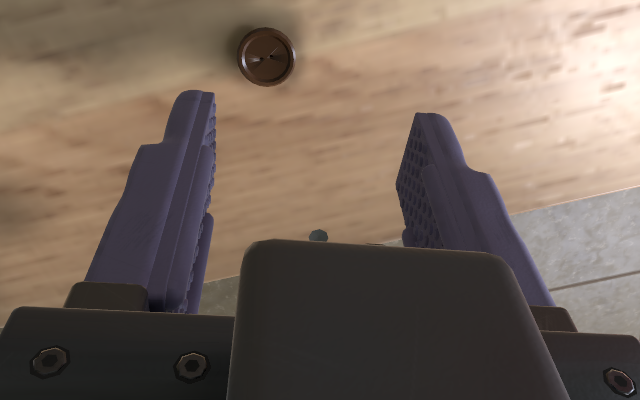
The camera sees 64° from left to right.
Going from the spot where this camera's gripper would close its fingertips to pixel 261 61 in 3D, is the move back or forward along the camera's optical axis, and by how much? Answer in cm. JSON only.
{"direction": "forward", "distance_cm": 4.2}

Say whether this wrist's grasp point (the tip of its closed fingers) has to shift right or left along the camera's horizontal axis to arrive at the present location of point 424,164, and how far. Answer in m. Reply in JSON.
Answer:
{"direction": "right", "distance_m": 0.031}

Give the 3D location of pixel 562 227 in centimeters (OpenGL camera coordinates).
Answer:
(59.1, -6.7, -123.9)

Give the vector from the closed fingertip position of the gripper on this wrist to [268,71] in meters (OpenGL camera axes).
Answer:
(-0.018, 0.033, -0.044)

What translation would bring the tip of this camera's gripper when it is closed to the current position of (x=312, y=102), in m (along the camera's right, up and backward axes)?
(-0.001, 0.022, -0.054)

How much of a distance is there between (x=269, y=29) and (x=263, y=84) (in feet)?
0.07

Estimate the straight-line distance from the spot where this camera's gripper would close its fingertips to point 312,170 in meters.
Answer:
0.07

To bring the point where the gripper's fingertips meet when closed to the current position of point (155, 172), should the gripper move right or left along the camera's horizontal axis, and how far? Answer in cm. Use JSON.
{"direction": "left", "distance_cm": 3.4}

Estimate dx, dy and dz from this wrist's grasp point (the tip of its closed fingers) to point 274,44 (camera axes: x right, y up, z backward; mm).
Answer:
(-15, 42, -39)

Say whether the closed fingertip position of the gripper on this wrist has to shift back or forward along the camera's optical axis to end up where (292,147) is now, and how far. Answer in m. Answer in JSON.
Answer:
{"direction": "forward", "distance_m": 0.065}

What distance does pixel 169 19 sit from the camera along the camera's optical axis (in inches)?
7.52

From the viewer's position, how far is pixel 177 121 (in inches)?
5.11

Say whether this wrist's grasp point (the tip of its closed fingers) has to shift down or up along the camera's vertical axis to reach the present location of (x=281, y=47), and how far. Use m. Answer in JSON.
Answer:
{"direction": "up", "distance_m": 0.041}

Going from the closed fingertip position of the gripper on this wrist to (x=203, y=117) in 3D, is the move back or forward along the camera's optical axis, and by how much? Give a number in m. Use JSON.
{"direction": "back", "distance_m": 0.024}

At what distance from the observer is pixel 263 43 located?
0.641 feet

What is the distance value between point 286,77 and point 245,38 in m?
0.02

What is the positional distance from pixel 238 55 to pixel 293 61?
0.02 meters

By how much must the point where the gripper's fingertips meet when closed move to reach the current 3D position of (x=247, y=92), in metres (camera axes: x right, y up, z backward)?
(-0.027, 0.026, -0.050)

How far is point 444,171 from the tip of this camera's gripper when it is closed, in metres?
0.05

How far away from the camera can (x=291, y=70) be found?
0.20m
